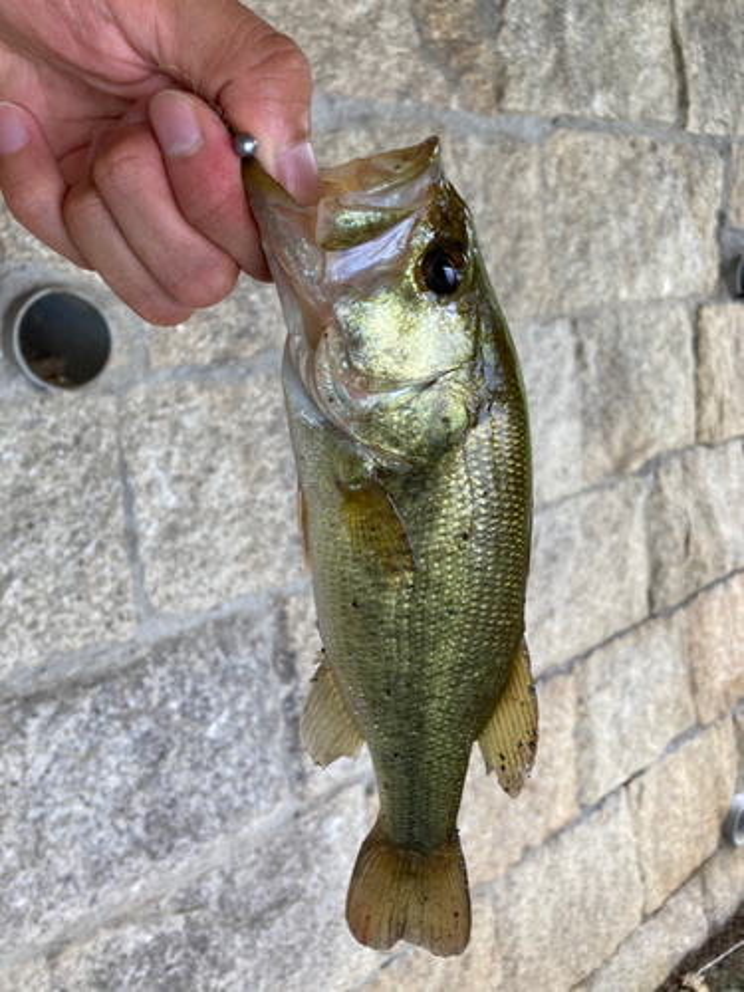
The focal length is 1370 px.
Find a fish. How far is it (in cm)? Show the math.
Pixel: (403, 518)
Edges: (379, 155), (439, 953)
Apparent span = √((439 − 379)² + (953 − 155)²) = 800 px
Actual span ≈ 22.5 cm
Distance = focal length × actual span ÷ apparent span = 1370 × 22.5 ÷ 800 = 38.5 cm
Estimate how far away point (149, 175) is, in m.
0.36
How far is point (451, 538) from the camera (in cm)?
38.7
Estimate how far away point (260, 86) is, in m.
0.36
